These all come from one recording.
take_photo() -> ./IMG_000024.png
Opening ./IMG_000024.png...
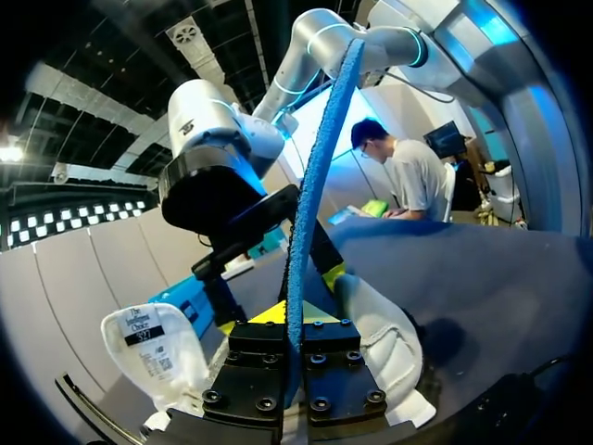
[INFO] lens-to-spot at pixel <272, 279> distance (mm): 646
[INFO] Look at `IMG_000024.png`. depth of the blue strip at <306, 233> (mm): 76
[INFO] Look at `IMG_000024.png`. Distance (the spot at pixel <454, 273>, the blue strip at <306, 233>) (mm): 250
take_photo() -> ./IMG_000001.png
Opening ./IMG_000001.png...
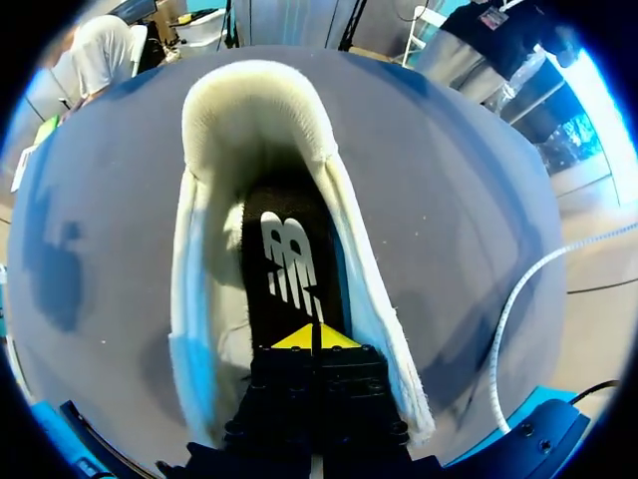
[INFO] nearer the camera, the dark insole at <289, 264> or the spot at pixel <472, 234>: dark insole at <289, 264>
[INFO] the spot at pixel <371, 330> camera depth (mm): 76
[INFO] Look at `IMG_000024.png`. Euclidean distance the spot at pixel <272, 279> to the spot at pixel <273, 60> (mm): 6184
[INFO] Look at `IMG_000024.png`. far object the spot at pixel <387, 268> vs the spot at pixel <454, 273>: spot at pixel <387, 268>
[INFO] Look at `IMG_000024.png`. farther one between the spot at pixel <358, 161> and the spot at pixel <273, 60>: spot at pixel <273, 60>
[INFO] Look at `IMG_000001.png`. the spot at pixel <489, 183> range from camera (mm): 217
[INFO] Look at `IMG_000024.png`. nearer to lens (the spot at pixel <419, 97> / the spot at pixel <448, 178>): spot at pixel <448, 178>
